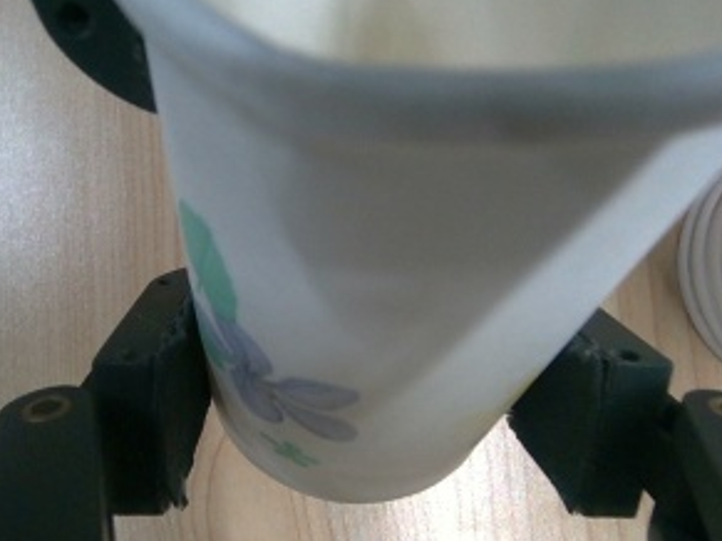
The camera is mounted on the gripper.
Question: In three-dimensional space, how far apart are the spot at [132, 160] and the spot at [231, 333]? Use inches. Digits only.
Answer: 4.1

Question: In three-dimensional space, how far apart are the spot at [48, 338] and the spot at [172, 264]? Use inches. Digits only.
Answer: 1.5

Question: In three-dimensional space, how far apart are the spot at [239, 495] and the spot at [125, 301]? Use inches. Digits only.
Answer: 2.4

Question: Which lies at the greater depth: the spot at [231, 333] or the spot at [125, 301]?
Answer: spot at [125, 301]

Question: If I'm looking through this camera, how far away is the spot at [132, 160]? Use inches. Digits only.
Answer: 5.7

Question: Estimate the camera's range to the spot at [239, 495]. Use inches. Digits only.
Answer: 5.6

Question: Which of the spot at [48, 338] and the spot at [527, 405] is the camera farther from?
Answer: spot at [48, 338]

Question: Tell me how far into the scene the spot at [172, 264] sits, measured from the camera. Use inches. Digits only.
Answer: 5.7

